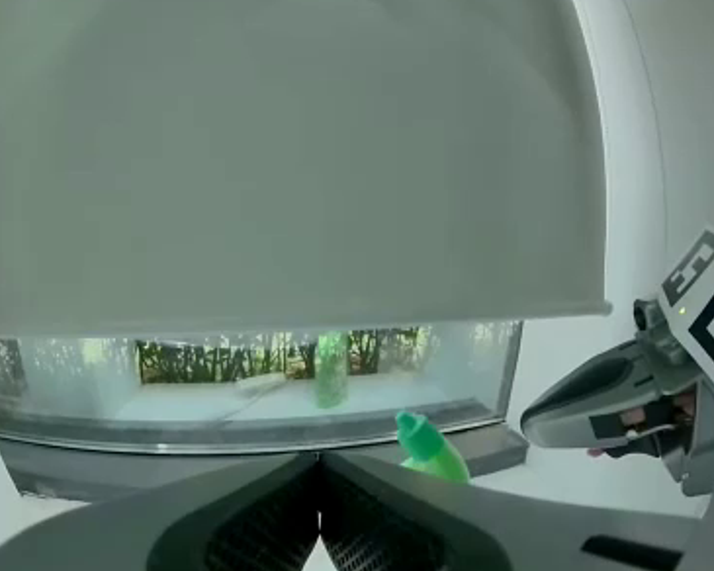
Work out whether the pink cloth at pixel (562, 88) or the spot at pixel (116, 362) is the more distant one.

No pink cloth visible

Please determine how far apart the spot at pixel (337, 483) and the bottle at pixel (429, 446) are. Report lengths in inches.

6.3 in

